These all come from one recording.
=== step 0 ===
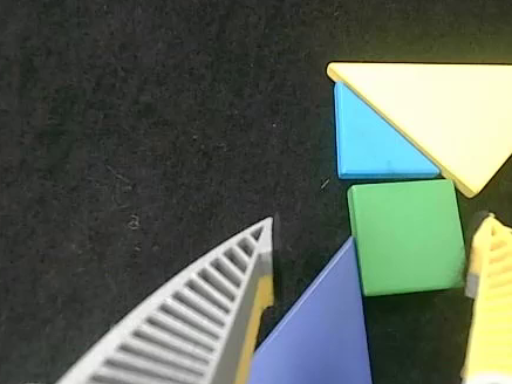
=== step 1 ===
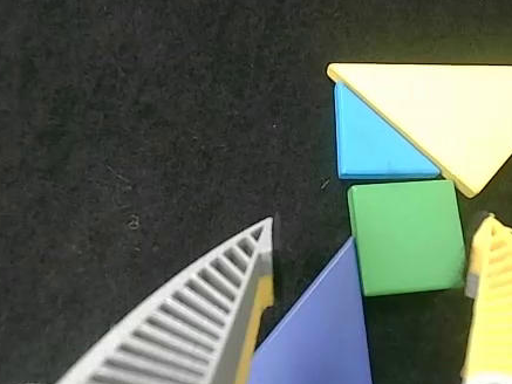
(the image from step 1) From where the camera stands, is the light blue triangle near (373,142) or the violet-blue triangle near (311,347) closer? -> the violet-blue triangle
